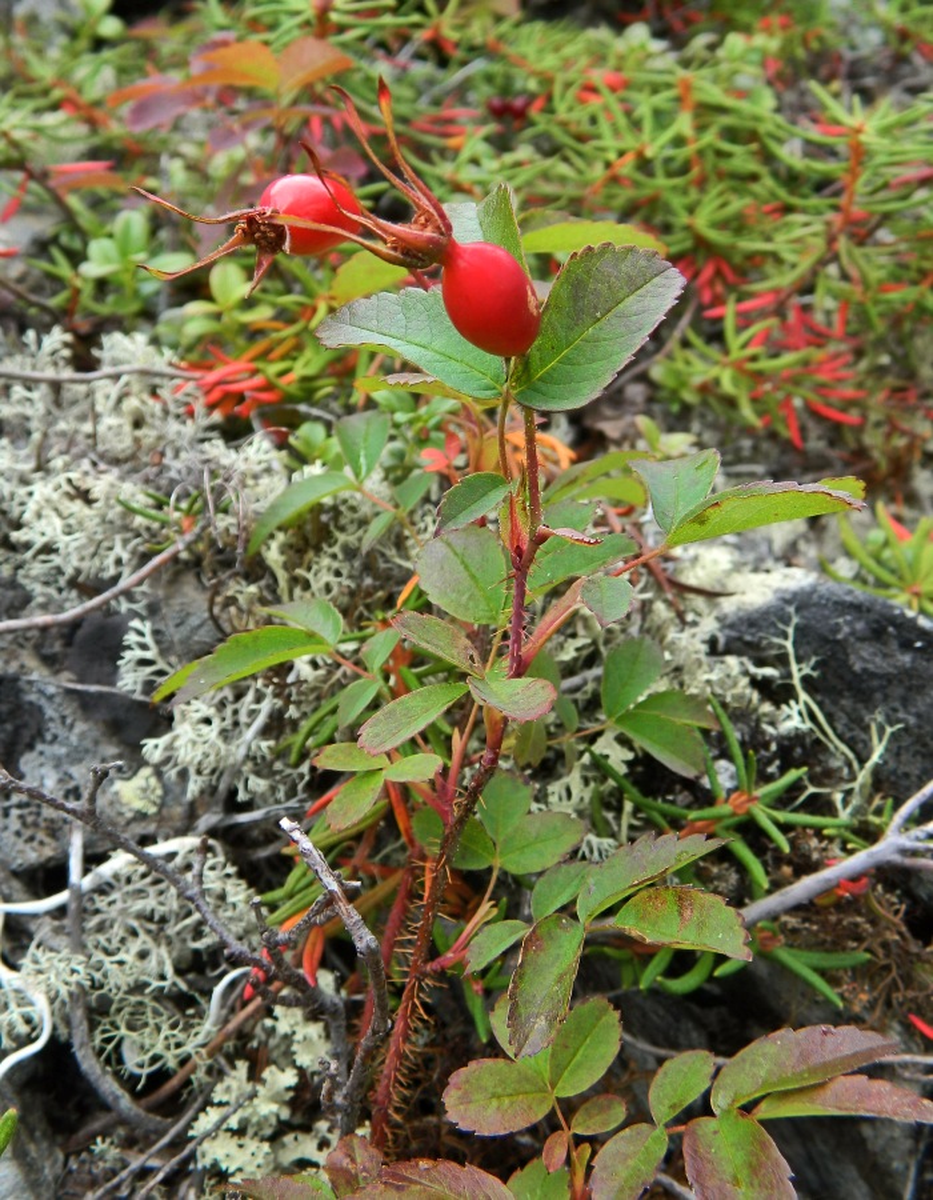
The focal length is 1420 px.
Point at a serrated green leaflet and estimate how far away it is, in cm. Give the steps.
Position in the image: (759, 510)
Endpoints: (668, 535), (849, 492)
Apparent span = √((849 − 668)² + (535 − 492)²) = 186 px
Actual span ≈ 2.9 cm
Depth = focal length × actual span / apparent span = 1420 × 2.9 / 186 = 22.1 cm
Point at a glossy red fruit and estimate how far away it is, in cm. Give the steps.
Position in the image: (489, 298)
Endpoints: (452, 239), (524, 352)
Apparent span = √((524 − 452)² + (352 − 239)²) = 134 px
Actual span ≈ 1.9 cm
Depth = focal length × actual span / apparent span = 1420 × 1.9 / 134 = 20.1 cm
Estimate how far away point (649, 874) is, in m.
0.234
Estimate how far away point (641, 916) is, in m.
0.234
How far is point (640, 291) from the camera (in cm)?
21.7
